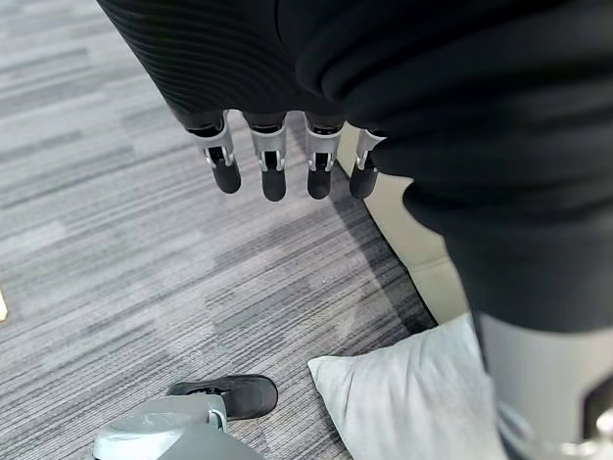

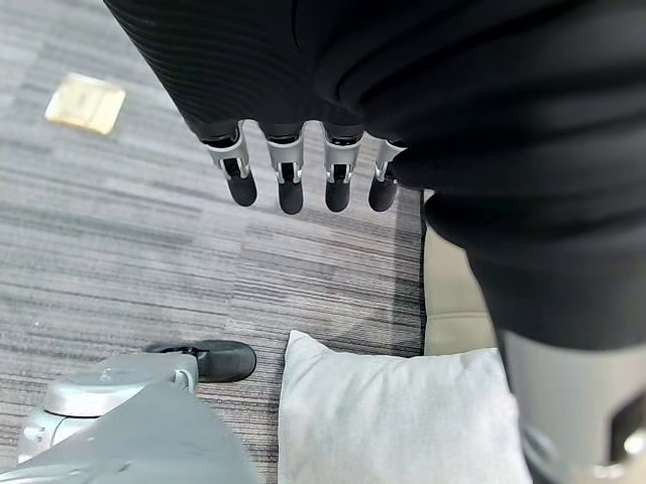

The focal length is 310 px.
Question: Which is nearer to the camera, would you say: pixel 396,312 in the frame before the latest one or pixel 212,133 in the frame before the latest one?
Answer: pixel 212,133 in the frame before the latest one

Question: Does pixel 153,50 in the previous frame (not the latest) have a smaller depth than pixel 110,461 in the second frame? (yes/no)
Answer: yes

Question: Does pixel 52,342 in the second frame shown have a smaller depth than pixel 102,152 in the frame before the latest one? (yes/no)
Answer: yes

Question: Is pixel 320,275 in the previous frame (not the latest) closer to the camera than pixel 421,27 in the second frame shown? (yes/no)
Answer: no

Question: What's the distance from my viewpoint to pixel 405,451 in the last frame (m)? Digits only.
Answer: 0.323

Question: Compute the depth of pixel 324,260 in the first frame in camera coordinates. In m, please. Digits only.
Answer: 0.605

